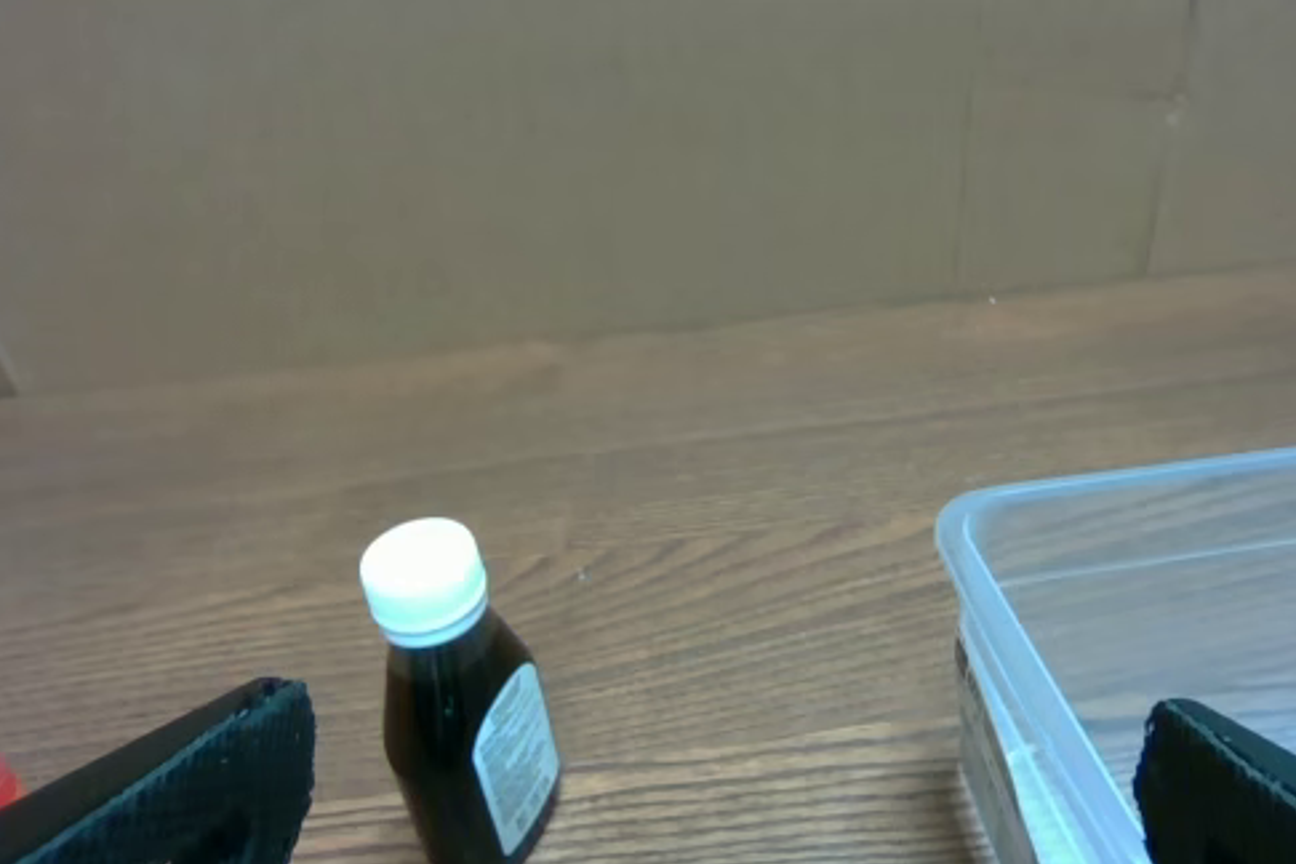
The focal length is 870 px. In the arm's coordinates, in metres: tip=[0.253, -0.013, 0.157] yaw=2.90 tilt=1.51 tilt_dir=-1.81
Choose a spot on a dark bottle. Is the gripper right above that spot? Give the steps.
Dark bottle: at (468, 737)
Where the gripper would land: below the image
Offset right in the image ≈ -0.075 m
Offset up in the image ≈ 0.095 m
Image right, in the arm's axes = (cos(yaw), sin(yaw)) = (cos(2.90), sin(2.90)) = (-0.971, 0.239)
Image up, in the arm's axes = (-sin(yaw), cos(yaw)) = (-0.239, -0.971)
Move = offset right × image right + offset up × image up = -0.075 × (-0.971, 0.239) + 0.095 × (-0.239, -0.971) = (0.050, -0.110) m
New position = tip + move = (0.253, -0.013) + (0.050, -0.110) = (0.303, -0.123) m
Length of the move = √(0.050² + (-0.110)²) = 0.121 m
Lined up (within 0.02 m)? 0.121 ≥ 0.02, so no
